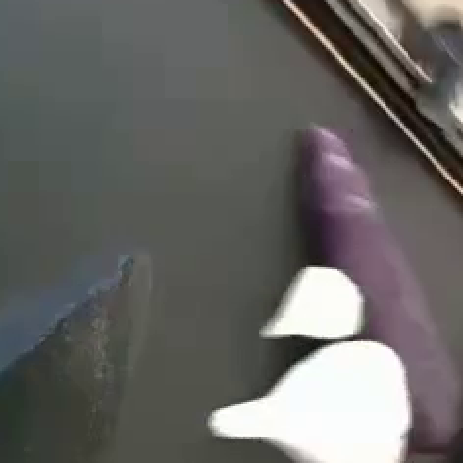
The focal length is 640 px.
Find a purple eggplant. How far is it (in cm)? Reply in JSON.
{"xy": [354, 246], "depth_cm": 32.4}
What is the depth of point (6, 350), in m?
0.068
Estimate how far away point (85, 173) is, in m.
0.255
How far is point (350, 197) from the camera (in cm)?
33.3
